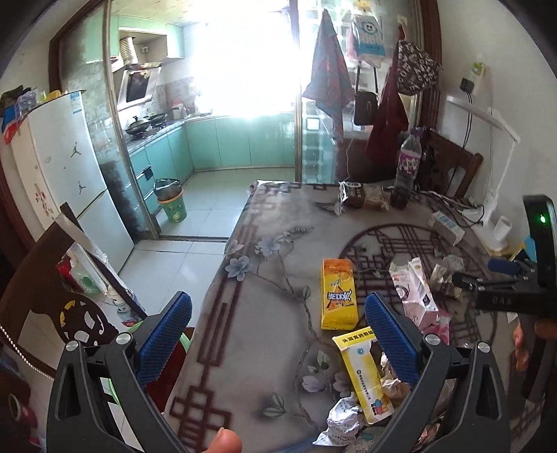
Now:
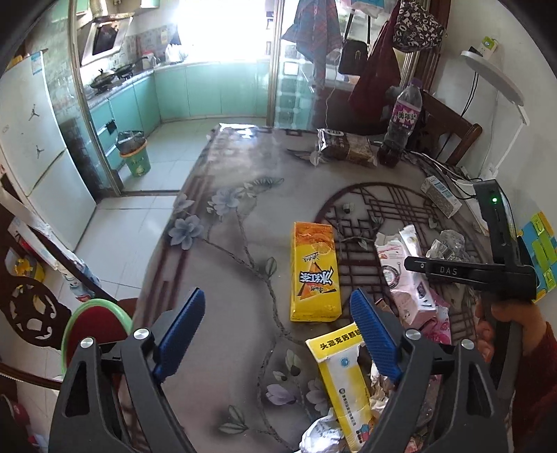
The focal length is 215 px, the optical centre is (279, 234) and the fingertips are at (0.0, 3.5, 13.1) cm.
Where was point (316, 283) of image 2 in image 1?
[339, 299]
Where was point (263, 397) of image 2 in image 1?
[299, 386]
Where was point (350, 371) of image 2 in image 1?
[364, 358]
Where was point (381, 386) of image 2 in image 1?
[389, 370]
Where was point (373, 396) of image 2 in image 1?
[383, 377]
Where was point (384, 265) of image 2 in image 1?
[396, 285]
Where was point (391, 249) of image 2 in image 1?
[401, 274]
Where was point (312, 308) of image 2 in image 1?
[336, 316]
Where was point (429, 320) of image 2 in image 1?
[431, 324]
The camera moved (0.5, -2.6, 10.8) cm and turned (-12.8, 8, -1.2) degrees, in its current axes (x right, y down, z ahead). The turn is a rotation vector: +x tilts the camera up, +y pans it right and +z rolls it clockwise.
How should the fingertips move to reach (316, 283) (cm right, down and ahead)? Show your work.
Same point in image 1: (339, 299)
Lens distortion: too large to triangulate
Estimated depth ≈ 24.6 cm
Right of the camera ≈ 4.5 cm
Down from the camera ≈ 5.7 cm
Offset = (right, down, depth) - fingertips = (4.5, 5.7, 24.6) - (0.0, 3.5, 13.1) = (4.5, 2.2, 11.5) cm
Would the fingertips close on that exact spot? no
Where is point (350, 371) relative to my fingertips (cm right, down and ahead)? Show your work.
Same point in image 1: (364, 358)
Lens distortion: large, but it has little effect on this depth
Without the rotation = (364, 358) rotated by (12.8, -8, 1.2) degrees = (323, 298)
Parallax in y = 298 - 371 = -73 px
Pixels from centre = 298 - 234 = 64 px
Depth = (focal length * move down - pixels from centre * move ahead) / parallax = (215 * (-2.6) - 64 * 10.8) / (-73) = (-559 - 691.2) / (-73) = -1250.2 / (-73) = 17.1 cm
Right of the camera ≈ 7.0 cm
Down from the camera ≈ 13.5 cm
Offset = (right, down, depth) - fingertips = (7.0, 13.5, 17.1) - (0.0, 3.5, 13.1) = (7.0, 10.0, 4.0) cm
Would the fingertips close on that exact spot? no
